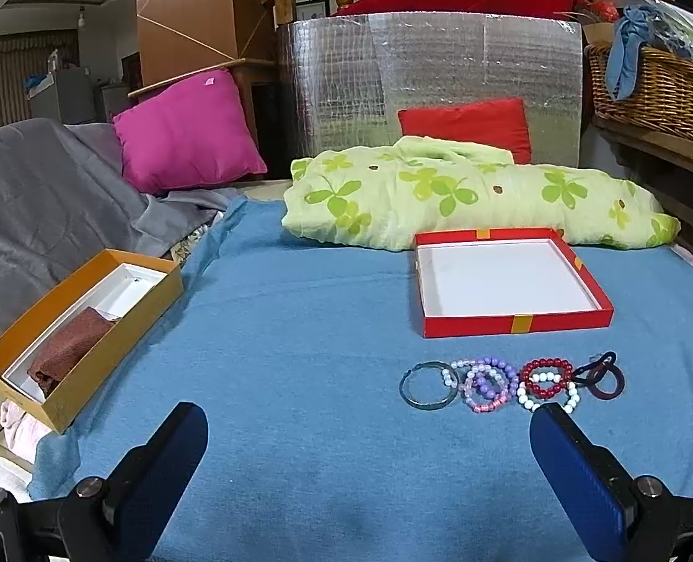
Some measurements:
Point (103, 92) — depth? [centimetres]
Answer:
356.1 centimetres from the camera.
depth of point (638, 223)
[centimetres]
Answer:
Roughly 60.7 centimetres from the viewpoint.
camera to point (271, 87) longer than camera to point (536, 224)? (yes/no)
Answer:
yes
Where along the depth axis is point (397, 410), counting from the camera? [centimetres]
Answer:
Roughly 37.4 centimetres from the viewpoint.
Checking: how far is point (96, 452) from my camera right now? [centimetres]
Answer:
Approximately 36.1 centimetres.
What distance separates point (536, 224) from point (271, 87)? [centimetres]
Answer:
roughly 101.3 centimetres
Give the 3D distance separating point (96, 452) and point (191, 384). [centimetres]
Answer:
Best guess: 16.1 centimetres.
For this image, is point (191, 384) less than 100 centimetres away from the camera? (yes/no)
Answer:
yes
